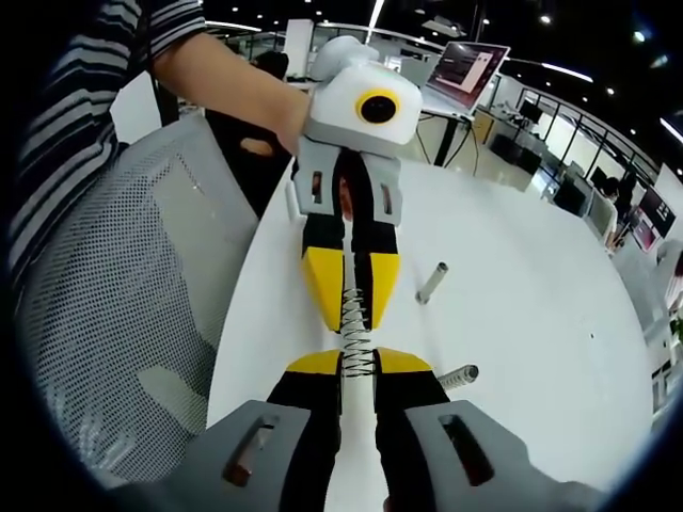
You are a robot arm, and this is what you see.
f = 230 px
<question>I need to know which is nearer the camera, the spot at [351, 112] or the spot at [434, 365].</question>
<answer>The spot at [351, 112]</answer>
<question>I need to know which is nearer the camera, the spot at [490, 120] or the spot at [521, 187].</question>
<answer>The spot at [521, 187]</answer>
<question>I need to know which is nearer the camera, the spot at [509, 251] or the spot at [330, 89].</question>
<answer>The spot at [330, 89]</answer>
<question>what is distance of the spot at [320, 153] to the camera</question>
<answer>Roughly 14.6 centimeters</answer>
<question>How far is the spot at [320, 153] located from the spot at [509, 251]?</question>
<answer>Roughly 36.6 centimeters</answer>
